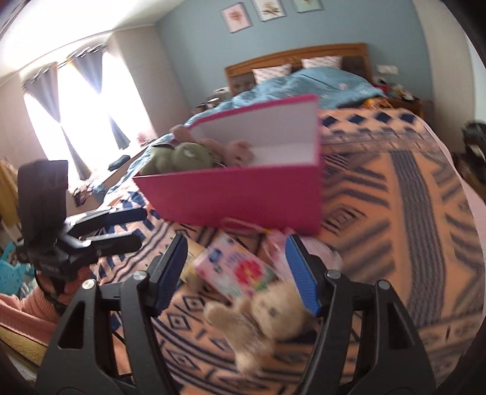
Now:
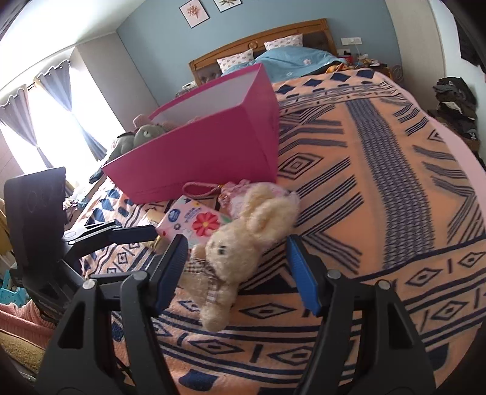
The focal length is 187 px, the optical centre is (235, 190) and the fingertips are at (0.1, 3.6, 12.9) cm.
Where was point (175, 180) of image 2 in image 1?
[214, 211]
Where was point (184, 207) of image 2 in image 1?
[227, 249]
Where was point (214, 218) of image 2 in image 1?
[257, 266]
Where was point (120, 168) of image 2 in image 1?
[155, 185]
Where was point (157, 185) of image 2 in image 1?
[193, 210]
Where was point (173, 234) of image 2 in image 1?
[213, 277]
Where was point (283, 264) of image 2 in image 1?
[318, 320]
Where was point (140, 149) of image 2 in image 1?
[184, 175]
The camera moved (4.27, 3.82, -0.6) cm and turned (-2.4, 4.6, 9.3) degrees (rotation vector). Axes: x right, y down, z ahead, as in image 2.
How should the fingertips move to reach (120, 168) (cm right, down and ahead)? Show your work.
Match in image 1: (155, 185)
Lens distortion: too large to triangulate
Depth ≈ 25.8 cm
Right of the camera ≈ -18.6 cm
Down from the camera ≈ -3.6 cm
From the fingertips = (right, down, depth) − fingertips = (-18.6, -3.6, 25.8) − (0.1, 3.6, 12.9) = (-18.7, -7.2, 12.9) cm
Between the fingers? no
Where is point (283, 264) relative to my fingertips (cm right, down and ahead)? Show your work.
Match in image 1: (318, 320)
Lens distortion: too large to triangulate
Depth ≈ 14.6 cm
Right of the camera ≈ 4.1 cm
Down from the camera ≈ 6.2 cm
From the fingertips = (right, down, depth) − fingertips = (4.1, 6.2, 14.6) − (0.1, 3.6, 12.9) = (4.0, 2.6, 1.7) cm
Between the fingers? no
